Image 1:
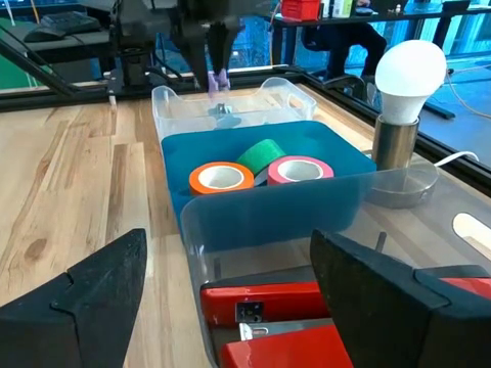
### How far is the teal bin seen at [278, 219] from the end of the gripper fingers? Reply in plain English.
That's about 7.0 inches.

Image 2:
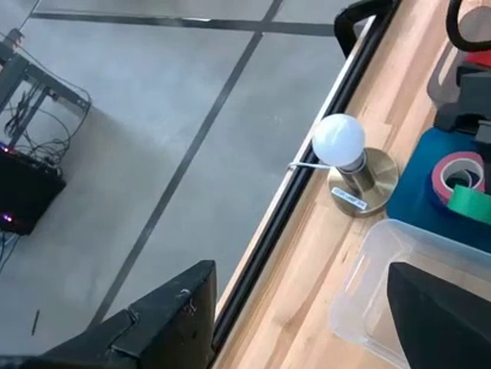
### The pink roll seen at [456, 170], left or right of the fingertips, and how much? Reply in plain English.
Something like 8.0 inches to the right.

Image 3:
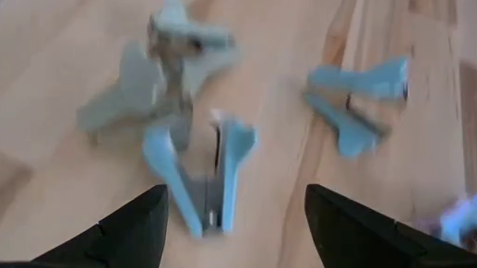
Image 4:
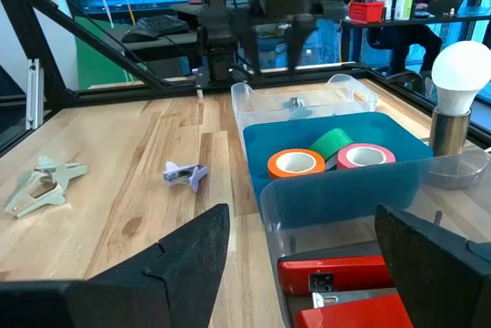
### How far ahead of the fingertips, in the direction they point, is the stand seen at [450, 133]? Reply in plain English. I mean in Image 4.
9.3 inches forward.

